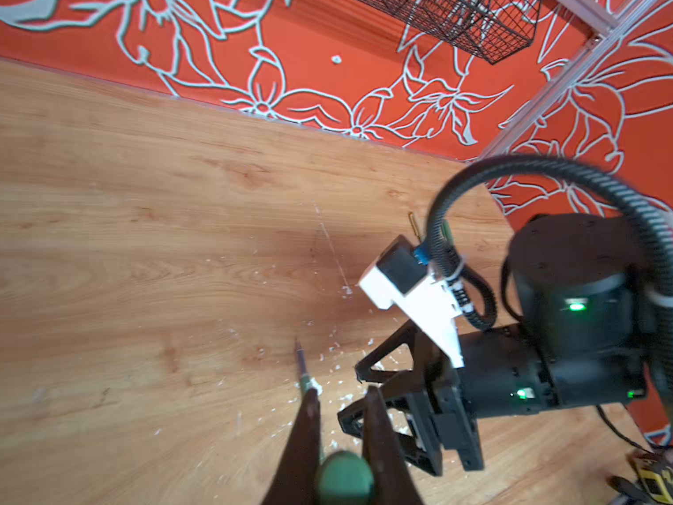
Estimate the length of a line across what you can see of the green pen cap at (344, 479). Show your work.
Real size ~ 1.2 cm
Edges: (316, 479), (374, 479)
Size in pixels = 374 - 316 = 58 px
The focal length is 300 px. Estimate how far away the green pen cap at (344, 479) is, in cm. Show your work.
Depth = focal length * real size / size in pixels = 300 * 1.2 / 58 = 6.2 cm
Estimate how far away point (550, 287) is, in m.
0.164
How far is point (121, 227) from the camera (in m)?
0.368
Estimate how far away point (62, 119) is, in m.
0.417
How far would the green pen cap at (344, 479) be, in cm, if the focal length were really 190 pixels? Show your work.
Depth = focal length * real size / size in pixels = 190 * 1.2 / 58 = 3.9 cm
